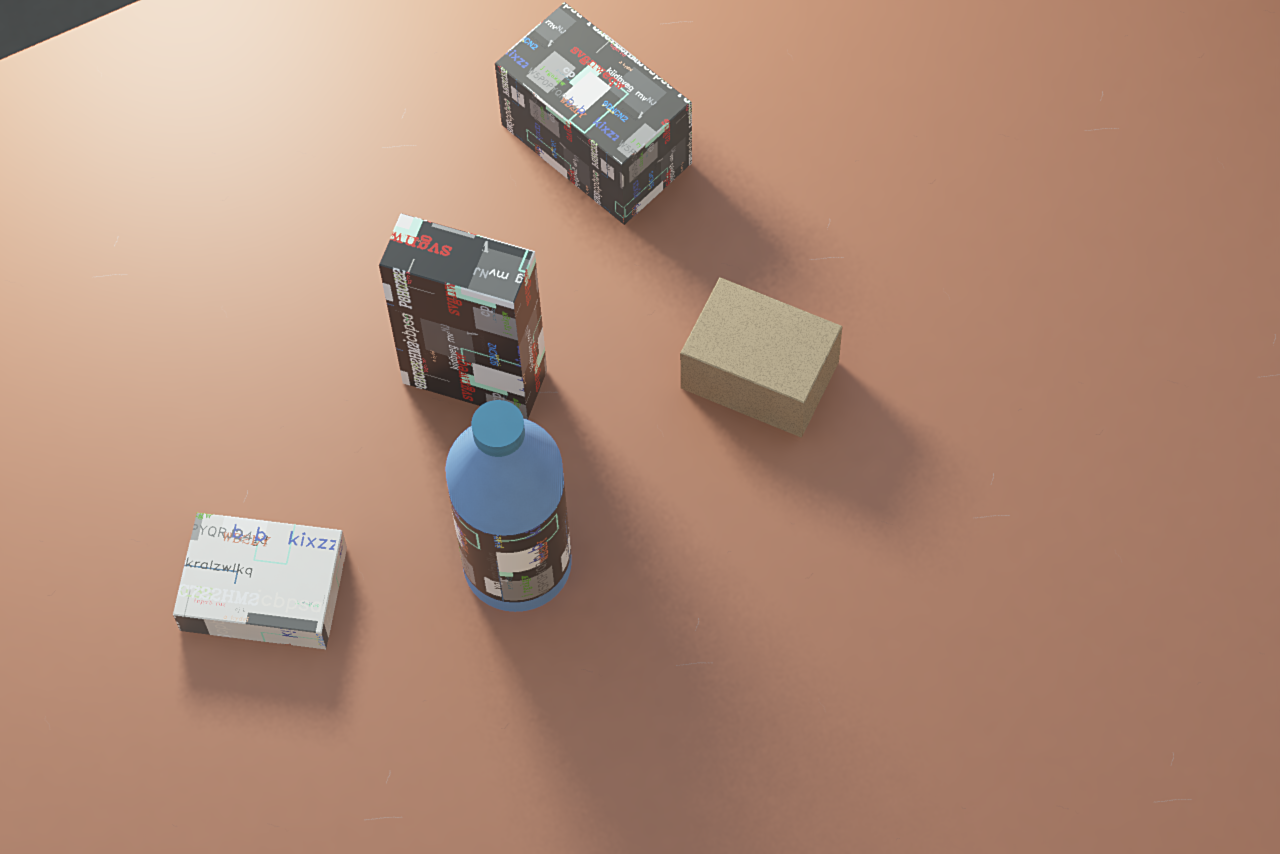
(1) What's the camera's distance to the bottle located at (509, 509)? Report lengths in cm. Tell me briefly.
Solution: The camera is 164 cm from the bottle located at (509, 509).
(2) Is the spot at pixel (325, 561) nearer than 100 cm to the camera or not? Answer yes or no.
Solution: No
(3) How far from the camera would you say the box located at (464, 314) is? Report lengths in cm. Tell me briefly.
Solution: Estimated at 172 cm.
(4) What's the distance from my viewpoint to the spot at pixel (283, 573)? Report lengths in cm. Tell me briefly.
Solution: Roughly 176 cm from the viewpoint.
(5) What's the camera depth reading for the spot at pixel (237, 739)? Report lengths in cm. Tell me briefly.
Solution: I'd estimate 174 cm.
(6) Is the camera more than 100 cm away from the spot at pixel (712, 758)? Answer yes or no.
Solution: Yes
(7) Estimate how far the spot at pixel (1265, 794) lies from the bottle located at (509, 509) in the physical scene. Report lengths in cm. Tell me briefly.
Solution: Looks like 49 cm.
